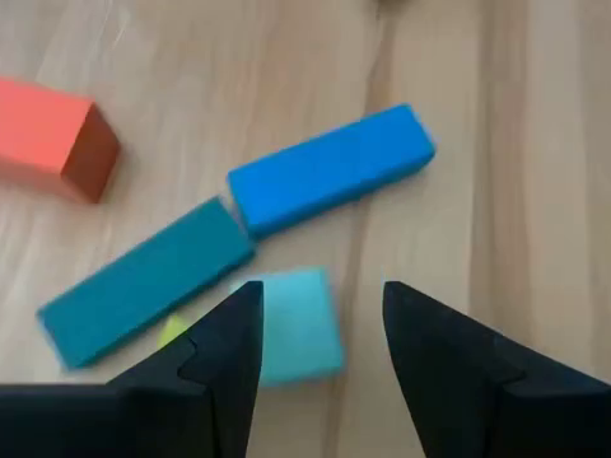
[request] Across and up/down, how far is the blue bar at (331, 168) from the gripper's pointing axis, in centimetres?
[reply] right 0.8 centimetres; up 2.6 centimetres
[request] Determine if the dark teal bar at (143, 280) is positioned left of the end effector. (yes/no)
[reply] yes
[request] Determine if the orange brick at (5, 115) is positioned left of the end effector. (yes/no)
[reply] yes
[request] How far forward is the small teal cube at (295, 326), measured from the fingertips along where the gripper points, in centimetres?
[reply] 0.7 centimetres
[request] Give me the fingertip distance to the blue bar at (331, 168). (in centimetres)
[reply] 6.0 centimetres
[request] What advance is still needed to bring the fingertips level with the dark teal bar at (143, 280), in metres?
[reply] 0.028 metres
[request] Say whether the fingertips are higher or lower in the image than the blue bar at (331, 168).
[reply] lower
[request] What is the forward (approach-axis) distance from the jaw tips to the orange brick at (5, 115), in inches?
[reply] 1.8 inches
